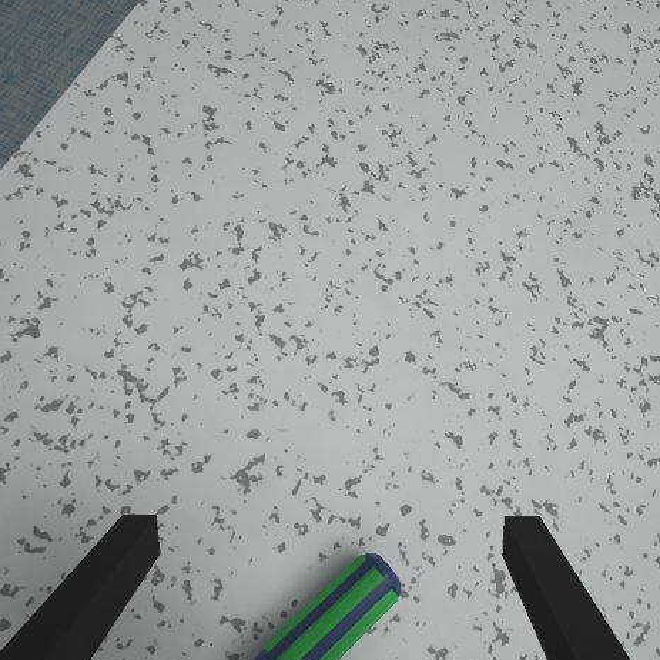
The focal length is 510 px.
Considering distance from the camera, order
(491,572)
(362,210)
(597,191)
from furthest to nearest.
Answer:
(597,191) → (362,210) → (491,572)

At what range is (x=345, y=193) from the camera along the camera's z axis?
0.27 m

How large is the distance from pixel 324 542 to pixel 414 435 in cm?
6.3

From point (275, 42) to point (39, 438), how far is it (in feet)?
0.79

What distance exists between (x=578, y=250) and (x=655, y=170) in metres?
0.08

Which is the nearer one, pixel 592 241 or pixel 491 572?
pixel 491 572

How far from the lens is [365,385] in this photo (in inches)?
9.55

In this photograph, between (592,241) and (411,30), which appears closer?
(592,241)

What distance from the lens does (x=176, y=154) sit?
268mm

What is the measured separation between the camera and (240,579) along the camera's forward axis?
210 millimetres

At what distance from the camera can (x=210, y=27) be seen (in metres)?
0.29

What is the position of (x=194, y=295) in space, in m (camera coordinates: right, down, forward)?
(-0.064, -0.016, 0.246)

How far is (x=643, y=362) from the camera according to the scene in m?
0.27

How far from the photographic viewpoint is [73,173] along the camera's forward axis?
0.26 meters

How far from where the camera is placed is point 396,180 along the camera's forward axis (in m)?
0.28

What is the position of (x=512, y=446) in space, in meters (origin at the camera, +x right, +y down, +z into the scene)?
(0.088, 0.057, 0.242)

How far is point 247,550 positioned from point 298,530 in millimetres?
23
